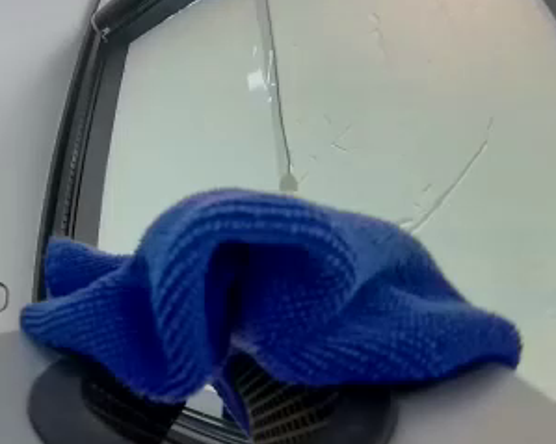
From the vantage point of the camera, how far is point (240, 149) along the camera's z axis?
1.231 feet

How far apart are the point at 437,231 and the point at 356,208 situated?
85 millimetres

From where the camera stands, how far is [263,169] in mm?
358

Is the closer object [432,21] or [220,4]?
[432,21]

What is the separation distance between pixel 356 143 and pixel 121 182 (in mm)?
421

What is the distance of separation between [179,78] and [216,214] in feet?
1.634

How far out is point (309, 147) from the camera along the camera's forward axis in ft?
1.100

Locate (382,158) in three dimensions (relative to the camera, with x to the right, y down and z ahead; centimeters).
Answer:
(11.5, -6.5, 30.1)

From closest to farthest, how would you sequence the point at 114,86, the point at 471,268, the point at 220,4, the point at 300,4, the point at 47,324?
the point at 47,324
the point at 471,268
the point at 300,4
the point at 220,4
the point at 114,86

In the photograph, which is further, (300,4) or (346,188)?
(300,4)

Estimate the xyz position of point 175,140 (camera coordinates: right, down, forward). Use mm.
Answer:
(-169, -134, 432)

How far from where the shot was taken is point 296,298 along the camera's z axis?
2.83 inches

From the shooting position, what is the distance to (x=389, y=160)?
0.298m

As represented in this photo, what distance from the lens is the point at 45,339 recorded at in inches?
2.42

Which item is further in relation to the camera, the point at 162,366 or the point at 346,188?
the point at 346,188

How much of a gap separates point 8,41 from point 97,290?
0.707 m

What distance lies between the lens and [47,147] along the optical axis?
0.461 meters

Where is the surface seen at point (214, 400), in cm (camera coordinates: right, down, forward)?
(-7.1, 23.1, 33.7)

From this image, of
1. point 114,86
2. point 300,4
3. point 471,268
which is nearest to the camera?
point 471,268

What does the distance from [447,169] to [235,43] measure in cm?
37.0

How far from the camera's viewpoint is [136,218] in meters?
0.445

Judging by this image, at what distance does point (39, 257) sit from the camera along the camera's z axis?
1.393 feet

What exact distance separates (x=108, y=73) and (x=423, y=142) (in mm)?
643
